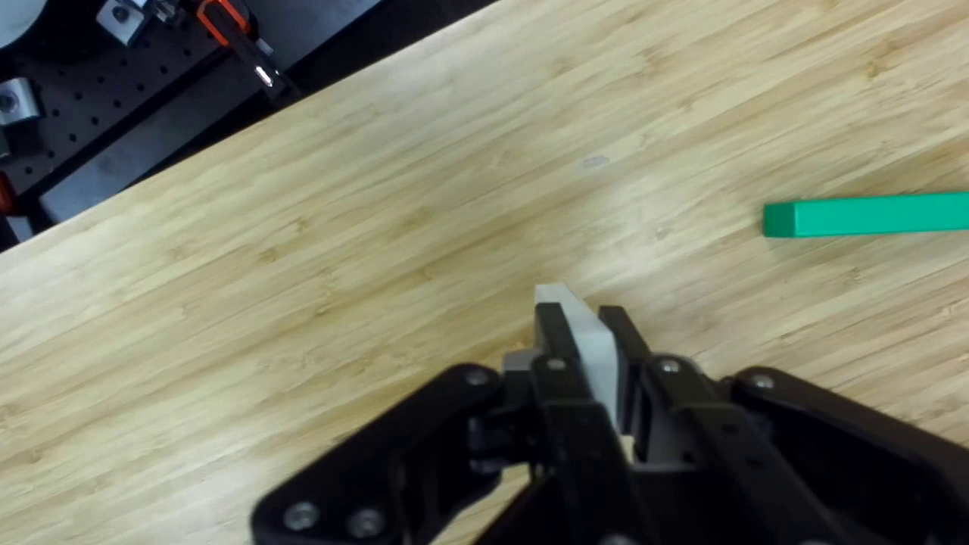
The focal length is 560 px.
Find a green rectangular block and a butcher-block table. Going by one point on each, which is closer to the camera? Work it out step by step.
Green rectangular block: at (878, 216), depth: about 22.3 cm
Butcher-block table: at (341, 250), depth: about 26.9 cm
Comparison: 22.3 < 26.9
Closer: green rectangular block
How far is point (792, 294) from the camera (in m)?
0.256
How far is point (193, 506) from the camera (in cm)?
28.6
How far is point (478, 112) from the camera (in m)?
0.259
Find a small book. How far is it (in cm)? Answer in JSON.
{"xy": [598, 355], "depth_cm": 14.9}
